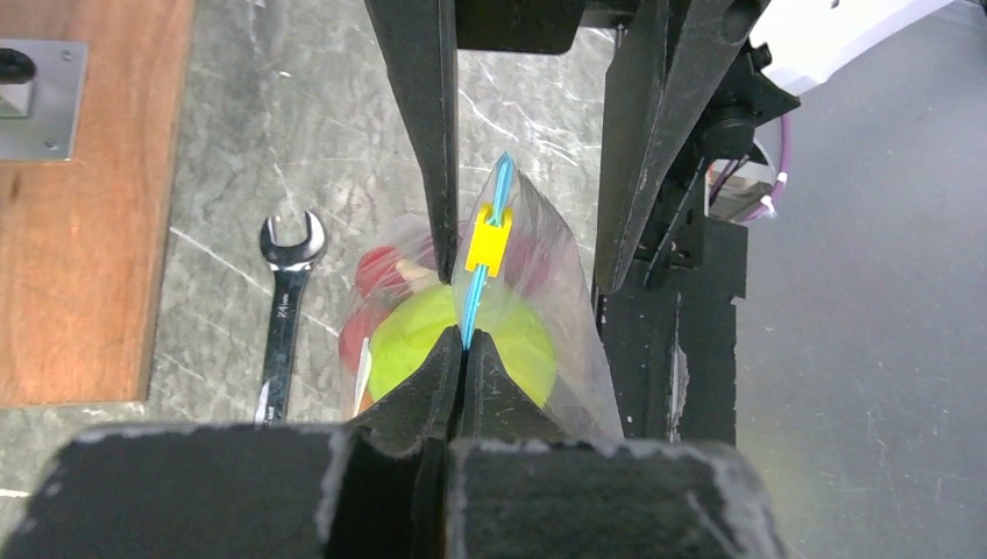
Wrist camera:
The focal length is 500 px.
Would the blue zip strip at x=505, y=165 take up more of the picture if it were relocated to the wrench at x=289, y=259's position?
No.
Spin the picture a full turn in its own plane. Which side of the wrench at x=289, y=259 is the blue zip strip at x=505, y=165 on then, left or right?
Right.
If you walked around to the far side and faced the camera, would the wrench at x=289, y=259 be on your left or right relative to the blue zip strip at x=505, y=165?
Right.
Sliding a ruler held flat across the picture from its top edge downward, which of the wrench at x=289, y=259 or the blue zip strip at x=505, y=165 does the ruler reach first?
The blue zip strip.
